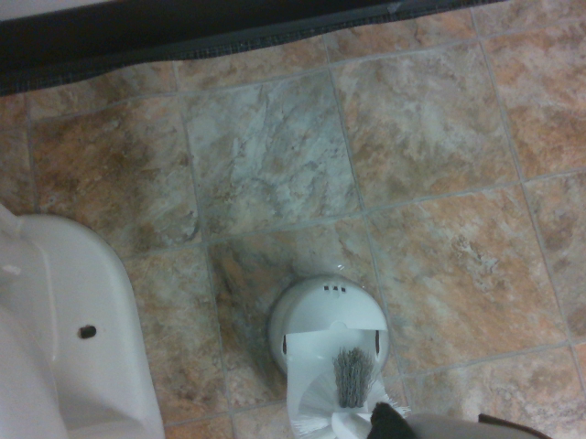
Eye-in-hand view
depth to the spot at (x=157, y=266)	67.4 cm.
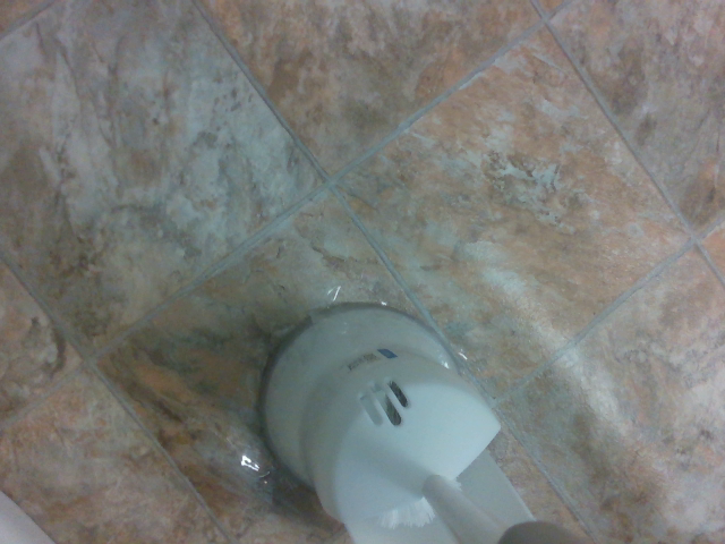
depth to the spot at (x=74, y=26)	44.9 cm.
